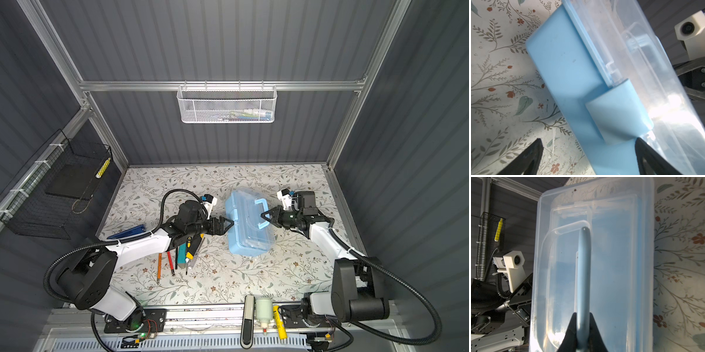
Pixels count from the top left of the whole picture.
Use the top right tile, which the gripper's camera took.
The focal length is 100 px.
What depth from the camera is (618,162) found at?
10.3cm

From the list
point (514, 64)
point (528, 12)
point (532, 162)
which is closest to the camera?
point (532, 162)

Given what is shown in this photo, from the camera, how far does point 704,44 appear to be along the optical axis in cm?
16.6

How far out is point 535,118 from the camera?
17.4 cm

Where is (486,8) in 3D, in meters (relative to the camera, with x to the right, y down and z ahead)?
(-0.188, -0.136, 0.182)

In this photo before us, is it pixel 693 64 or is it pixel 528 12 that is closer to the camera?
pixel 693 64

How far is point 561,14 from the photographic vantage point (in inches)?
3.66

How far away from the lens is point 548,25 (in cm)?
9.8

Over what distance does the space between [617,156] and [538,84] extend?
6.81 inches

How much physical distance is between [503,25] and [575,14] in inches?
7.48

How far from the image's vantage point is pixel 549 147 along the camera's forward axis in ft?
0.566

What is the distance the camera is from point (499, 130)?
14.4 centimetres

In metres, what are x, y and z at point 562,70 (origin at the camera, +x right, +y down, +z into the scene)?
(-0.027, -0.016, 0.102)

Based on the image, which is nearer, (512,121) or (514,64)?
(512,121)

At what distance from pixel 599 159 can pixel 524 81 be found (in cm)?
17.1

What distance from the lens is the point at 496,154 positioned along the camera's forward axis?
13.5 centimetres

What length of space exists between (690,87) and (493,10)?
38.3cm
